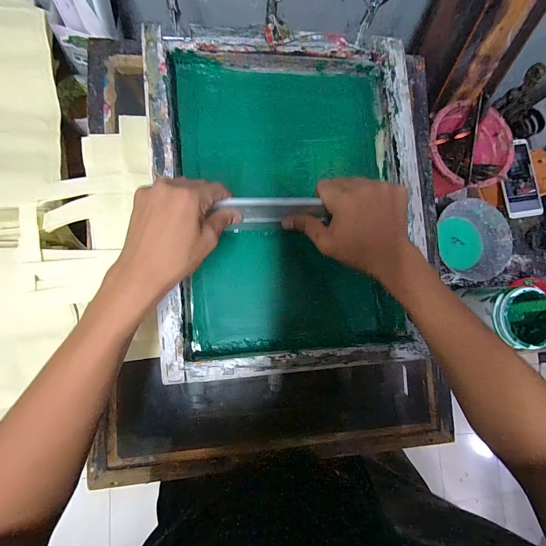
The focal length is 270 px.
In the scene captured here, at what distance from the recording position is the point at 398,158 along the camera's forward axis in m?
0.381

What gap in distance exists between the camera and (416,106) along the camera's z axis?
0.434 meters

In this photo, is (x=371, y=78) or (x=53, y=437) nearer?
(x=53, y=437)

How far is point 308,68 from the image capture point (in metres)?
0.404

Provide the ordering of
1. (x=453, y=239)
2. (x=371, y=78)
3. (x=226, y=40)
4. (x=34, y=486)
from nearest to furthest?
1. (x=34, y=486)
2. (x=226, y=40)
3. (x=371, y=78)
4. (x=453, y=239)

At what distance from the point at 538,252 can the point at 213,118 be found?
0.718 metres

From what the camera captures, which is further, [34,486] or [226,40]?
[226,40]

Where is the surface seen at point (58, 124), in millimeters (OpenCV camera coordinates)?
(-336, -232, 430)

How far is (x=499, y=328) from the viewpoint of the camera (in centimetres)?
43.9

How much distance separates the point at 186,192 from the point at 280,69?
0.964ft

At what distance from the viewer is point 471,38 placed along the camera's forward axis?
0.465 m

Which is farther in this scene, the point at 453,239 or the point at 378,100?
the point at 453,239

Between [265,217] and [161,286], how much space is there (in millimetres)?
155

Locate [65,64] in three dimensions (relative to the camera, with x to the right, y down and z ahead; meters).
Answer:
(-0.358, -0.359, 0.474)

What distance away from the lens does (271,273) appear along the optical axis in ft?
1.249

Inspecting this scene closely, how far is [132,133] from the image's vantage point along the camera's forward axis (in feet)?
1.195

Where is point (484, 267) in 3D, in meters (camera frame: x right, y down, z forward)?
(0.413, -0.010, 0.537)

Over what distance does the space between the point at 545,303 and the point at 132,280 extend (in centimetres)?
59.4

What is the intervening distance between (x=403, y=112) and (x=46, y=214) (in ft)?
1.670

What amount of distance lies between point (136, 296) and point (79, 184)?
0.797 feet

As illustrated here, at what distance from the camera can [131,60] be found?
1.273 feet

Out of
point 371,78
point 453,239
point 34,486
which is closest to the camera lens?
point 34,486

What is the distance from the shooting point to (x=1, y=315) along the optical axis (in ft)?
1.517
